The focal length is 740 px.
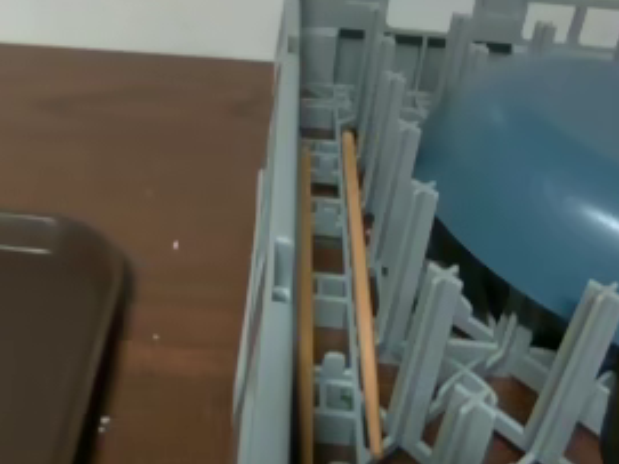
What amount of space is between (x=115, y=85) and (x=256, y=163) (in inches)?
5.68

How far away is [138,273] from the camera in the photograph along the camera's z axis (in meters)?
0.375

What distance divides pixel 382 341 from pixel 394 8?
27.7 centimetres

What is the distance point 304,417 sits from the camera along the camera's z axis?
0.285 m

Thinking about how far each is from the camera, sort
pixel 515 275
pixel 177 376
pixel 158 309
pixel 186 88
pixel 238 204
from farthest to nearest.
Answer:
1. pixel 186 88
2. pixel 238 204
3. pixel 158 309
4. pixel 177 376
5. pixel 515 275

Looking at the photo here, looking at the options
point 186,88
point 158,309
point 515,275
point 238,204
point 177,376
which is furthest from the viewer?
point 186,88

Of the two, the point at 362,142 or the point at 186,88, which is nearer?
the point at 362,142

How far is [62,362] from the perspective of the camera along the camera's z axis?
320 mm

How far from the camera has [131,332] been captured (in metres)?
0.342

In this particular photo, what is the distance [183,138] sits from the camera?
49.0cm

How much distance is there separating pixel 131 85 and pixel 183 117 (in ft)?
0.204

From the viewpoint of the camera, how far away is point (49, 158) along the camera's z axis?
44.8 centimetres

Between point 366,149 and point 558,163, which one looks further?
point 366,149

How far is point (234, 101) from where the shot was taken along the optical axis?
54.1 centimetres

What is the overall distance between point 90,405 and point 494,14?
0.368m

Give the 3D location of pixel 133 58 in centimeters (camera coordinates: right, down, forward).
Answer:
(-14.3, -14.1, 58.1)

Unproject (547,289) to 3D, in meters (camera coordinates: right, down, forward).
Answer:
(0.086, 0.020, 0.287)

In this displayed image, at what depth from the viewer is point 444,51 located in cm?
51.8

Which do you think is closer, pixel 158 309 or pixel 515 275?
pixel 515 275

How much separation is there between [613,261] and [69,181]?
298 millimetres

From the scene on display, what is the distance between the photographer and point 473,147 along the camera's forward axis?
0.314 m

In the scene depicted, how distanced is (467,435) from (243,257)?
20.3 cm

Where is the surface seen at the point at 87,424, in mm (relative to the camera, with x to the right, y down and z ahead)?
(-90, 77, 298)
